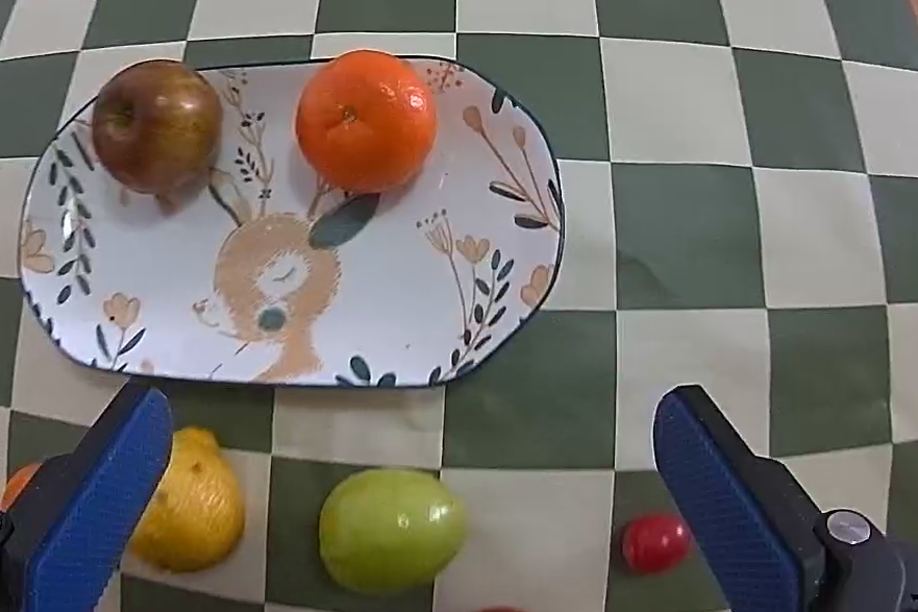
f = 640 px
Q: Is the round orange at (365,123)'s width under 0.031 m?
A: no
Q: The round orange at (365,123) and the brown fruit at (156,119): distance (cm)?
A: 9.2 cm
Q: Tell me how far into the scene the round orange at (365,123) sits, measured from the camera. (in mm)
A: 262 mm
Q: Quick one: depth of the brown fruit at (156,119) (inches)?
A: 10.3 in
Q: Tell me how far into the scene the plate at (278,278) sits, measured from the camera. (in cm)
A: 29.4 cm
